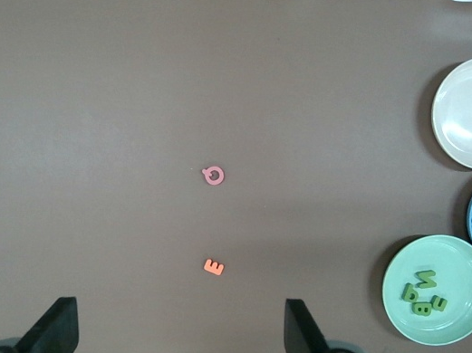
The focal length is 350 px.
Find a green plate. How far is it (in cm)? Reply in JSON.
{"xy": [460, 281], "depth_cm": 64.1}
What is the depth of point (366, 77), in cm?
63.0
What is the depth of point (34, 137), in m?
0.62
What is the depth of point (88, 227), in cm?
62.6
